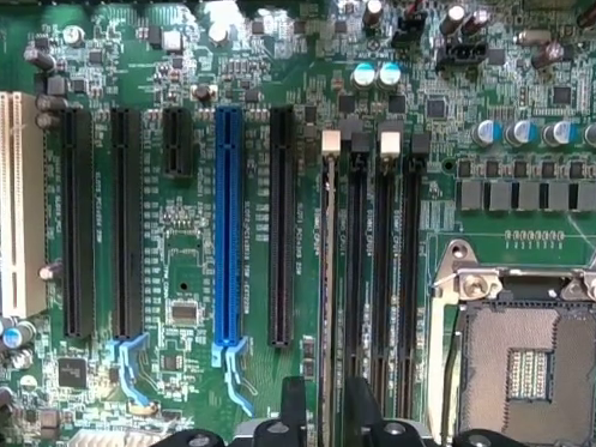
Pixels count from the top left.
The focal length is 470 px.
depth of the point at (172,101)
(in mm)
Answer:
185 mm
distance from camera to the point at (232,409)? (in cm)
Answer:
19.2 cm
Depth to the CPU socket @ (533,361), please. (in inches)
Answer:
7.2 in
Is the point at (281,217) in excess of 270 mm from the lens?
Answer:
no
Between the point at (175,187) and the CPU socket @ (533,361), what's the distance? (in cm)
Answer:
15.4 cm
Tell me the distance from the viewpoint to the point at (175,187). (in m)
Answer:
0.187 m
